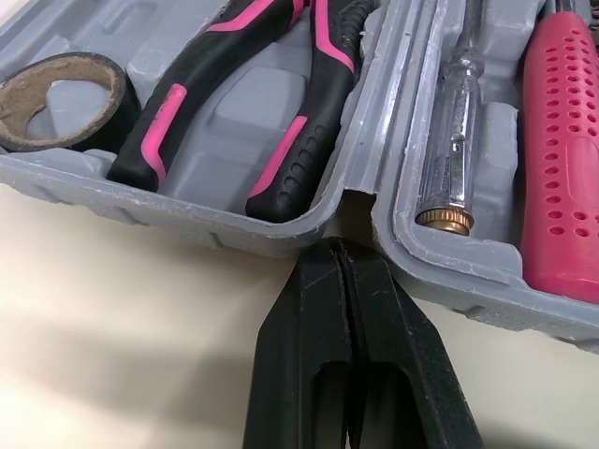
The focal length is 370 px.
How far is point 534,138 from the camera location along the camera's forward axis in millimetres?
95

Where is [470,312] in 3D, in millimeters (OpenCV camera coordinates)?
(36, 19, 79)

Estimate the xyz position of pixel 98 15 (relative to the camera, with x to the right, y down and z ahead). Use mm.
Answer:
(-78, -79, 135)

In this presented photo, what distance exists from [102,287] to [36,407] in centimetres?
3.0

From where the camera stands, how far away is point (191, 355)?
90 millimetres

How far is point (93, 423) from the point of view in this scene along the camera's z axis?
8.5 cm

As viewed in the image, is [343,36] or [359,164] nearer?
[359,164]

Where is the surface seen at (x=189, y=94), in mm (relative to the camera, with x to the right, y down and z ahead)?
(-31, -35, 98)

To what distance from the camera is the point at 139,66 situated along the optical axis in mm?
107

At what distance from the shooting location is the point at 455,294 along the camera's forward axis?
0.242ft

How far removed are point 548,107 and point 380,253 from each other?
0.066 m

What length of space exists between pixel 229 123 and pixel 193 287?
4.9cm

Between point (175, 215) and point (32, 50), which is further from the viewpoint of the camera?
point (32, 50)

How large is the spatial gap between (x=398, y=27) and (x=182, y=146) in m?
0.073

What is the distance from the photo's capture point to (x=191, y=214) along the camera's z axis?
77mm

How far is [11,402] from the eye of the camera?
85 millimetres

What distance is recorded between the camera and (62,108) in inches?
4.02

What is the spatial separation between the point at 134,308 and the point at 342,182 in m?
0.063

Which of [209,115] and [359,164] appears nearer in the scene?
[359,164]

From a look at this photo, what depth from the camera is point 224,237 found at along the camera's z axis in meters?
0.083
